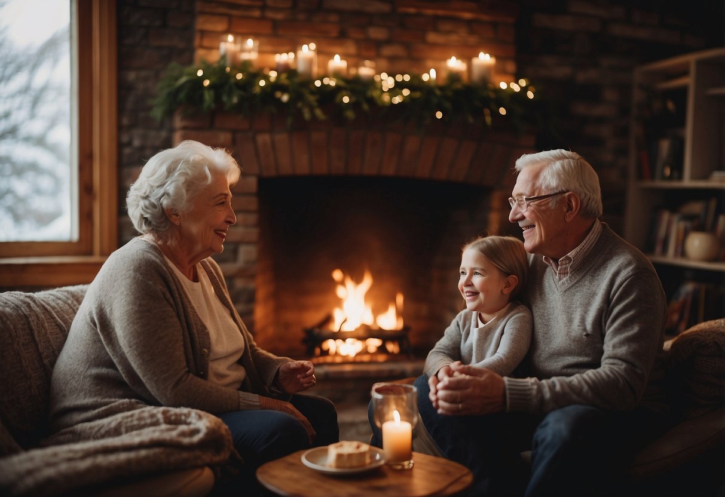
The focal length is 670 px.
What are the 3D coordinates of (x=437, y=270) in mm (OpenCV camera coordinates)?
(415, 124, 3676)

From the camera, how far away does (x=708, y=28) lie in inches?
145

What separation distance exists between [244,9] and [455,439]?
7.33 feet

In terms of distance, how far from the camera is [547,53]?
346cm

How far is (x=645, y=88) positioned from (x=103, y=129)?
2.75m

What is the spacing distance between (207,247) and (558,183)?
1.00 metres

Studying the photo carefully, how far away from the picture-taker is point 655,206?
3631mm

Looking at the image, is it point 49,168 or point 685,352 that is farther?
point 49,168

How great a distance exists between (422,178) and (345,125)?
51 cm

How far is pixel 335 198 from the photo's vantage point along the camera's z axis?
11.6 ft

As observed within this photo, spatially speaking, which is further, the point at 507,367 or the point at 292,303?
the point at 292,303

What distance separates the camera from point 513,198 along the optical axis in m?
1.97

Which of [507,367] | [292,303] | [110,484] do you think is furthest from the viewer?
[292,303]

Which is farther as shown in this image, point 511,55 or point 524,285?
point 511,55

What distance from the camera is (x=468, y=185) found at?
347 cm

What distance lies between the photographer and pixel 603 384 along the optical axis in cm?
162

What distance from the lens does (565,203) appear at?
6.02 feet

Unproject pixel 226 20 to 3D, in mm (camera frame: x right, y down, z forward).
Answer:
(-627, -1051, 3064)

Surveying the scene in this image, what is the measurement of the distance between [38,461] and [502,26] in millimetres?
2826

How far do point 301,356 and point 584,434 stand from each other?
2.04 meters

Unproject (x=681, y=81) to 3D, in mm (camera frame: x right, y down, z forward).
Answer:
(1603, -839, 3348)

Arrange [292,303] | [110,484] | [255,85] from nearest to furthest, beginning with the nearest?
[110,484] → [255,85] → [292,303]

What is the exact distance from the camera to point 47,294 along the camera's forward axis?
6.31 feet
